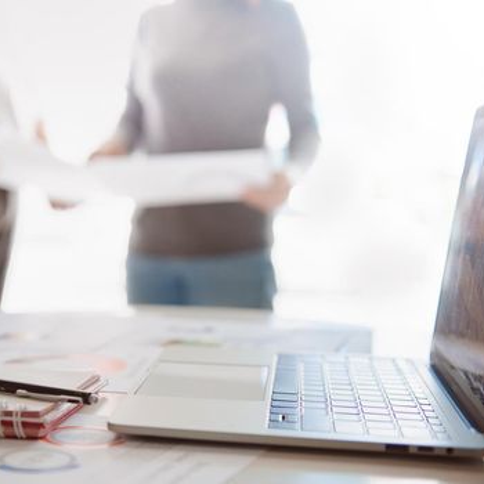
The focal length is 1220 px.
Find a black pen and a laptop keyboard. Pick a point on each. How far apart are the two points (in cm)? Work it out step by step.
Black pen: at (17, 387), depth ≈ 86.0 cm
Laptop keyboard: at (351, 397), depth ≈ 87.3 cm
Gap across the image ≈ 23.9 cm
Depth gap = 87.3 - 86.0 = 1.3 cm
Total distance = √(gap across the image² + depth gap²) = √(23.9² + 1.3²) = 23.9 cm
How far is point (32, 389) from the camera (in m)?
0.86
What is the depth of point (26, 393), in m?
0.86
